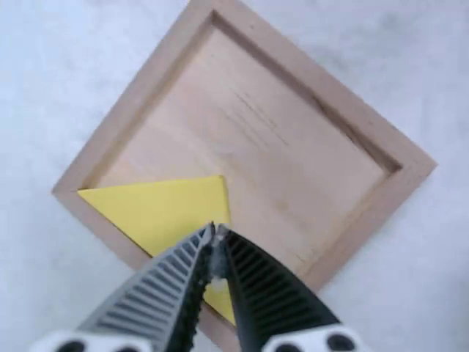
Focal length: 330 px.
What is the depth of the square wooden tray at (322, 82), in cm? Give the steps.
True size ~ 11.7 cm
Edge pixels: (129, 87), (344, 263)
Size in the image = sqrt((344 - 129)**2 + (263 - 87)**2) = 278 px
Distance from the camera = focal length * true size / size in the image = 330 * 11.7 / 278 = 13.9 cm
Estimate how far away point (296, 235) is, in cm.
14.2
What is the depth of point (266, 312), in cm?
8.9
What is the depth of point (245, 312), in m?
0.090
